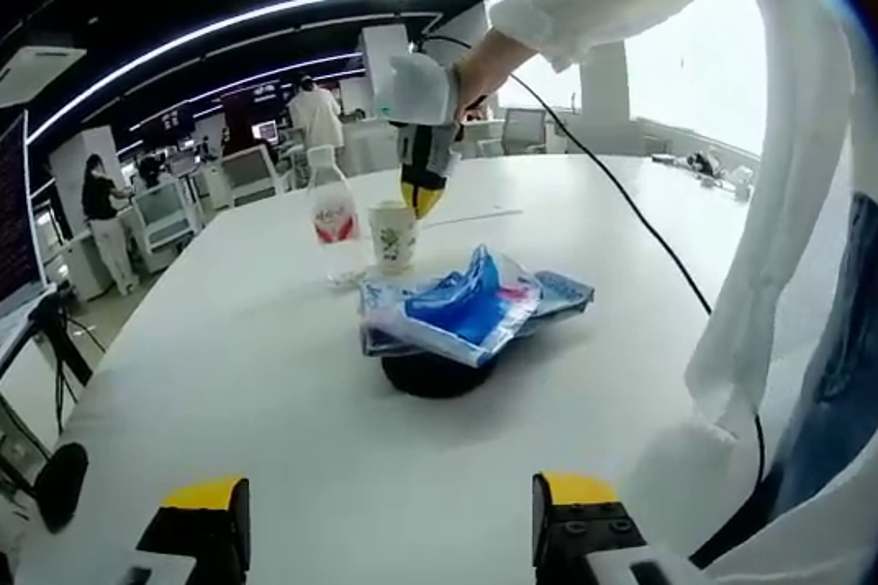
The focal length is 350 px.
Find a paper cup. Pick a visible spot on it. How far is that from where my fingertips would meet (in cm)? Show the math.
Where the fingertips would meet: at (384, 461), depth ≈ 12.4 cm
Paper cup: at (392, 220), depth ≈ 39.4 cm
Forward = object depth - fingertip depth = 39.4 - 12.4 = 27.0 cm
Right of the fingertips ≈ 0.4 cm
Down from the fingertips ≈ -17.7 cm
Total distance = √(forward² + right² + down²) = √(27.0² + 0.4² + (-17.7)²) = 32.3 cm
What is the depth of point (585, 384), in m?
0.25
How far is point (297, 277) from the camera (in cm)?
48.5
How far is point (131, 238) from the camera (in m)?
2.76
